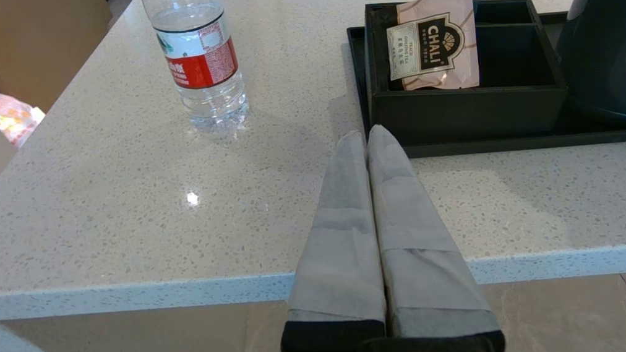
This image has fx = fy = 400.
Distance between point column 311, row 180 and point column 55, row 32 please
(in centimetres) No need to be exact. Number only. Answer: 225
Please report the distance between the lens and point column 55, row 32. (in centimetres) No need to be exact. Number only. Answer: 206
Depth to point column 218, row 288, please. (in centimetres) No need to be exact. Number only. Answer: 31
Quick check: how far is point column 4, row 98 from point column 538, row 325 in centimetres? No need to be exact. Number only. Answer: 211
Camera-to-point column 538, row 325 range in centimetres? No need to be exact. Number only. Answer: 114
